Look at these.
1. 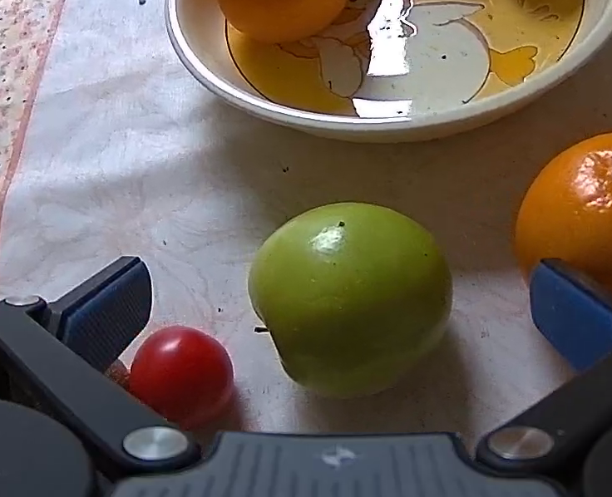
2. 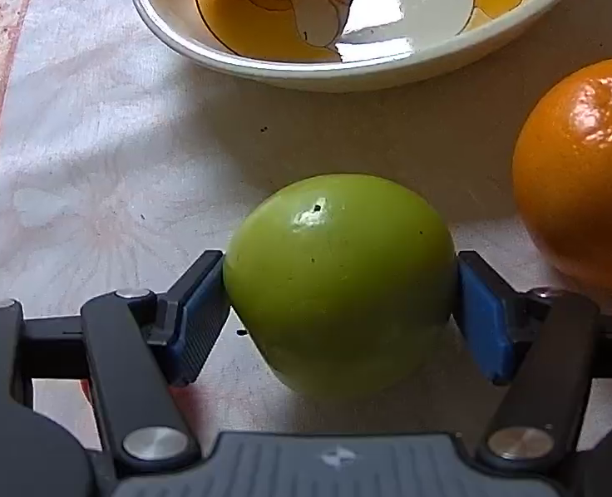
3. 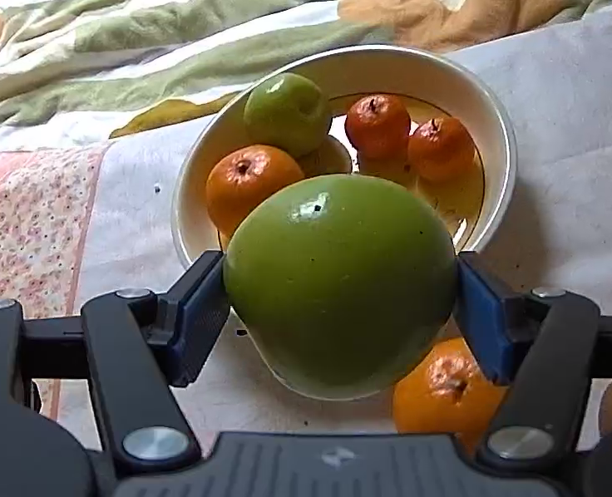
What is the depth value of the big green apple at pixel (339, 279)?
4.6 inches
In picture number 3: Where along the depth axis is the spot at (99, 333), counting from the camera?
3.6 inches
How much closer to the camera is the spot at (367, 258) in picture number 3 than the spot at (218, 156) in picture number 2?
4.0 inches
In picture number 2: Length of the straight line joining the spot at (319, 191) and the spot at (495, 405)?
3.1 inches
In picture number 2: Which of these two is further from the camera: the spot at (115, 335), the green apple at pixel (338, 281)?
The green apple at pixel (338, 281)
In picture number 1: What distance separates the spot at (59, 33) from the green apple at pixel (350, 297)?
10.1 inches
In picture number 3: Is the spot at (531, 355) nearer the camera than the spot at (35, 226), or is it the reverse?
The spot at (531, 355)
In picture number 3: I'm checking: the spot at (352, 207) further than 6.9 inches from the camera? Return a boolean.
False
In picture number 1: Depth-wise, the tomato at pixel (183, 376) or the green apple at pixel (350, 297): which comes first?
The green apple
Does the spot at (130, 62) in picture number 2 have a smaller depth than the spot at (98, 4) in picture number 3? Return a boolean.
True
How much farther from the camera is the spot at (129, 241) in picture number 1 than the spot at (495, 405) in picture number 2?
3.1 inches
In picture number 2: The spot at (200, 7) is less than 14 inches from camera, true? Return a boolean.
True
